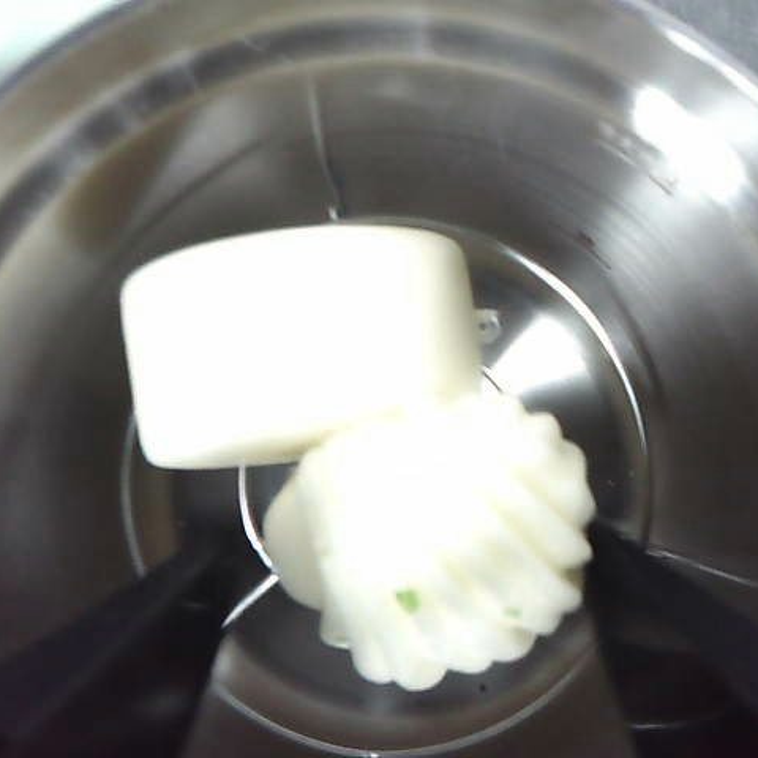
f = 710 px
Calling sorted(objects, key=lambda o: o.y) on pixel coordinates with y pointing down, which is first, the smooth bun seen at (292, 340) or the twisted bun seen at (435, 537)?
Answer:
The smooth bun
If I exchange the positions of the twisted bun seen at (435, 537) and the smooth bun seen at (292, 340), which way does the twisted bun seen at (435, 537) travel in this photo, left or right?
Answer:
Left
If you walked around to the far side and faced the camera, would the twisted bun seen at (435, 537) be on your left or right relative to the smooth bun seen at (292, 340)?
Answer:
Left
